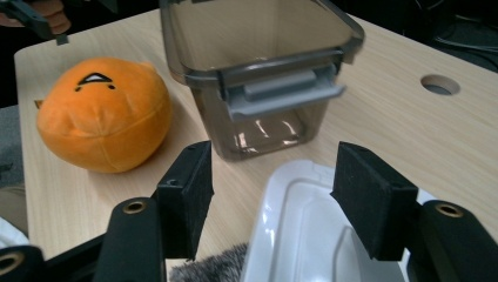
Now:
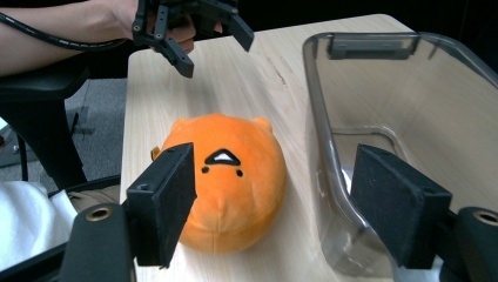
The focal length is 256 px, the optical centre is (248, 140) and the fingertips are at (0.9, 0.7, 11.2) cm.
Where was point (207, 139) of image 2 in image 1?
[79, 70]
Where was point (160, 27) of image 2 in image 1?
out of view
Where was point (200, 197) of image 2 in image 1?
[76, 109]
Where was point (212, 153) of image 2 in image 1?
[83, 77]
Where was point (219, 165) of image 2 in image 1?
[90, 83]
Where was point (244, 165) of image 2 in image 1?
[116, 81]
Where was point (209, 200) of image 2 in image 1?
[85, 108]
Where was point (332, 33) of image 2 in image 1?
out of view
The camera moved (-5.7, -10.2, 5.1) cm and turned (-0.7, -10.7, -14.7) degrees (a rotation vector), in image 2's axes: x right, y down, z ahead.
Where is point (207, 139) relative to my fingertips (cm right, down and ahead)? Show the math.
Match in image 1: (79, 70)
Lens distortion: small
Without the rotation = (79, 70) rotated by (0.7, 10.7, 14.7) degrees = (161, 42)
Shift in y = 42 - 139 = -97 px
Pixels from centre = 42 - 140 = -98 px
Depth = (focal length × move down - pixels from centre × move ahead) / shift = (256 × (-10.2) - (-98) × 5.1) / (-97) = (-2611.2 - (-499.8)) / (-97) = -2111.4 / (-97) = 21.8 cm
Right of the camera = (x - centre x) × depth / focal length = (207 - 248) × 21.8 / 256 = -3.5 cm
Down from the camera = (y - centre y) × depth / focal length = (139 - 140) × 21.8 / 256 = -0.1 cm
From the fingertips = (right, down, depth) - fingertips = (-3.5, -0.1, 21.8) - (0.9, 0.7, 11.2) = (-4.4, -0.8, 10.6) cm
Would the fingertips close on that exact spot? no
